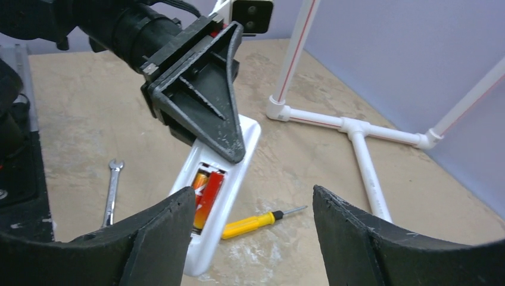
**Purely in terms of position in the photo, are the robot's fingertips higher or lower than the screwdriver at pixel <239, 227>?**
Higher

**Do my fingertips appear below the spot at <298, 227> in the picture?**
No

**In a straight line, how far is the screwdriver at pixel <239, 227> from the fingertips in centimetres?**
22.7 cm

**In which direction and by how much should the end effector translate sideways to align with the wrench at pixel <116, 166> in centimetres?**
Left: 21.2 cm

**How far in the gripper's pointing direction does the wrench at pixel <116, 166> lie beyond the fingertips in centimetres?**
16.5 cm

